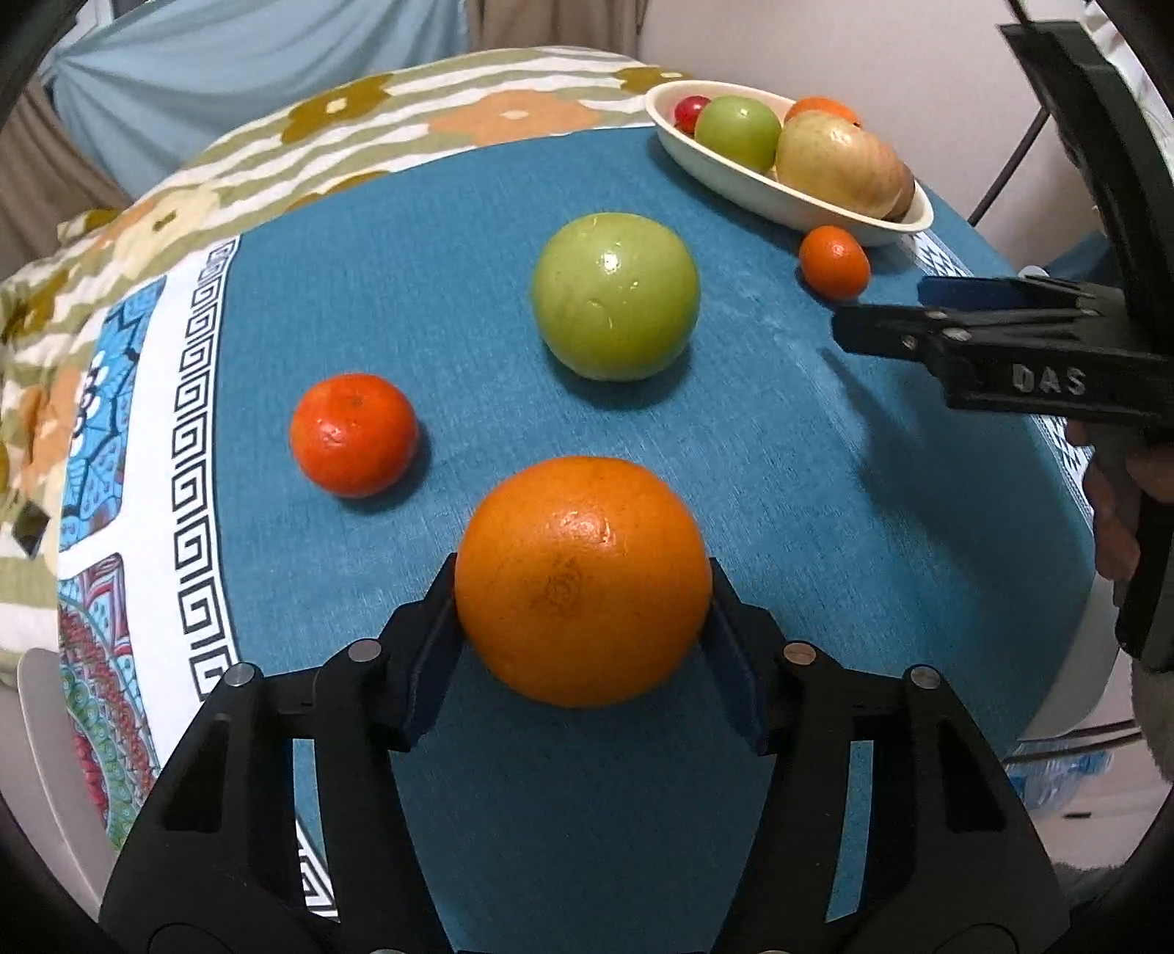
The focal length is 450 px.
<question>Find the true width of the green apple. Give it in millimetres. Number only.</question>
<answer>52</answer>
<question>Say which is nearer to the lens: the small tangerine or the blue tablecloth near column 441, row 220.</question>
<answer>small tangerine</answer>
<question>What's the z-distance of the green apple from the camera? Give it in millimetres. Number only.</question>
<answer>121</answer>
